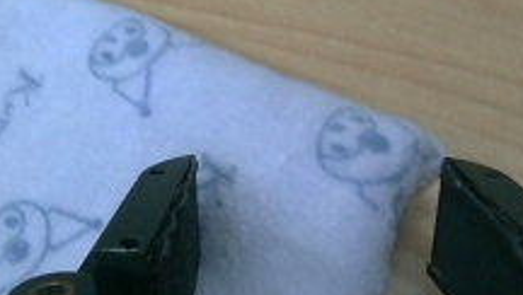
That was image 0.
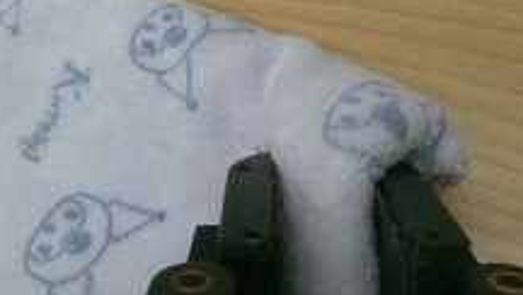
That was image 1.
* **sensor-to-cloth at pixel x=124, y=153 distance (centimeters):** 10.0
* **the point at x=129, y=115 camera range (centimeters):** 10.4
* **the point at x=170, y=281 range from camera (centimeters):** 6.6
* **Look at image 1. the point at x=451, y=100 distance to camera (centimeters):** 13.0
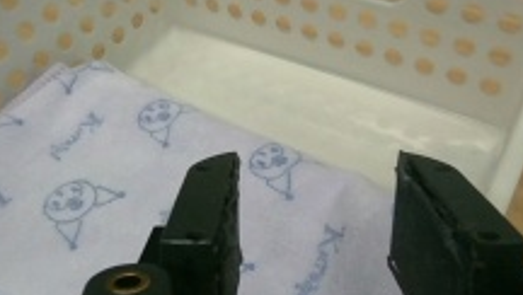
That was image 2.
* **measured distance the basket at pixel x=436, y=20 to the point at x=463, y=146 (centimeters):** 5.5
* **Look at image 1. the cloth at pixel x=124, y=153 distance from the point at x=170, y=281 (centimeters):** 4.0
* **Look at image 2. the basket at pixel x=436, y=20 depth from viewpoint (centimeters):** 21.8
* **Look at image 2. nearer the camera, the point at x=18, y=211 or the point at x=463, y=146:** point at x=18, y=211
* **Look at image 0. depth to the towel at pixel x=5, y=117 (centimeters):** 12.5
